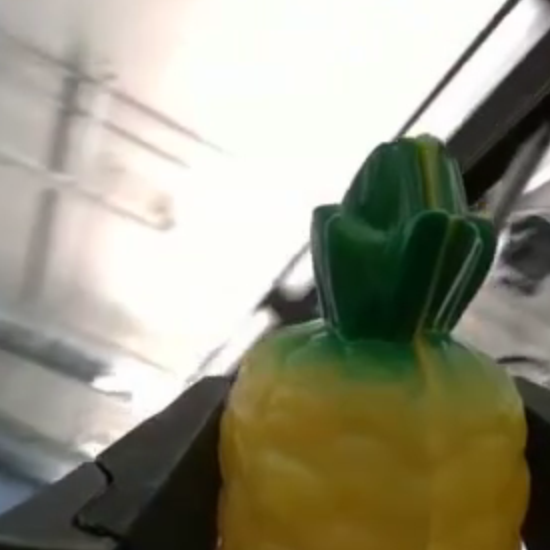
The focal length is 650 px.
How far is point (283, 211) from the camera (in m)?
3.046
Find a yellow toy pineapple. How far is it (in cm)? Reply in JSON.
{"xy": [371, 513], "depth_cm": 8.1}
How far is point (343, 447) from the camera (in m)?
0.082
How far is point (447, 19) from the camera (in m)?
2.088
